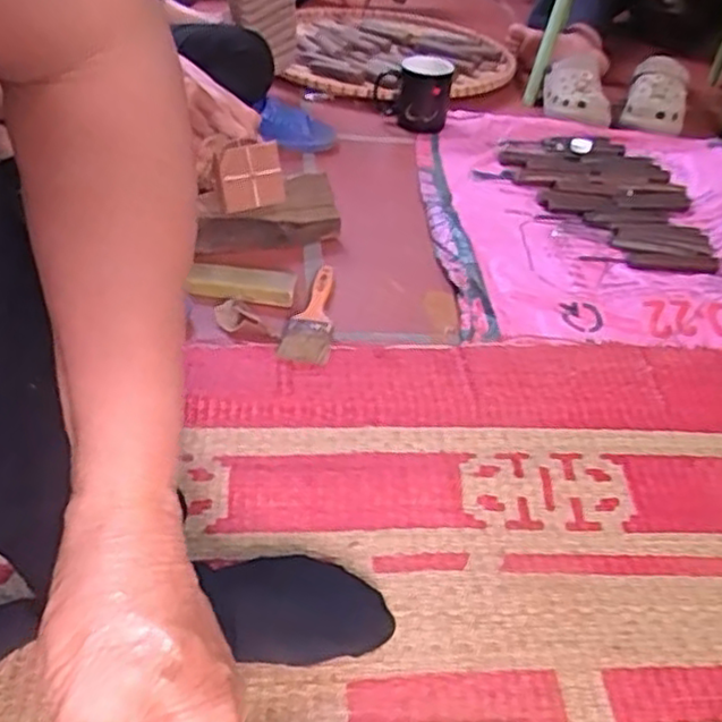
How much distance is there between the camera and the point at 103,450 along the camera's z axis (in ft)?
0.870

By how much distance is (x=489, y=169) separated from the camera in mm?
1076

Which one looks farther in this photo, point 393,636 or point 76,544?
point 393,636

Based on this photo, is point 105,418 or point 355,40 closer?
point 105,418

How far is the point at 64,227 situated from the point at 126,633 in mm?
146

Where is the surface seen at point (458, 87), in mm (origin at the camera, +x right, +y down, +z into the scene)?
(160, -449, 1258)

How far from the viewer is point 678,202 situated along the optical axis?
1.039 m

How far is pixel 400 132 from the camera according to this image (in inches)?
45.87

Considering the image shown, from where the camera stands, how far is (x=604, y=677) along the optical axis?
51.4 centimetres

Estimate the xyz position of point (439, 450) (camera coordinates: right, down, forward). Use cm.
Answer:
(6.8, 7.8, 66.4)

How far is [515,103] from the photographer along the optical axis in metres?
1.289

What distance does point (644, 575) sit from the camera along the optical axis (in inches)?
22.89

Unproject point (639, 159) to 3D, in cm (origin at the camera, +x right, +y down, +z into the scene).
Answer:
(41.1, -29.7, 113.0)

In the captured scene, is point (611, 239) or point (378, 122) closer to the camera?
point (611, 239)

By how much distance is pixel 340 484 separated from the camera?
0.620m

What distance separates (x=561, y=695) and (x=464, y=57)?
3.826ft

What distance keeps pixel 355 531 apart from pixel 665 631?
0.233 metres

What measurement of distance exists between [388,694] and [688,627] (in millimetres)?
224

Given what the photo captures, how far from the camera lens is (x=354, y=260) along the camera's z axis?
0.908 meters

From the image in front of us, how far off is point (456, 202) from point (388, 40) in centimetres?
57.9

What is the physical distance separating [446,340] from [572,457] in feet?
0.622

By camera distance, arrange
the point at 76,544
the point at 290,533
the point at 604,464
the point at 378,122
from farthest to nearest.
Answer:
1. the point at 378,122
2. the point at 604,464
3. the point at 290,533
4. the point at 76,544

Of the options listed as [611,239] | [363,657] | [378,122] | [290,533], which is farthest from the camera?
[378,122]
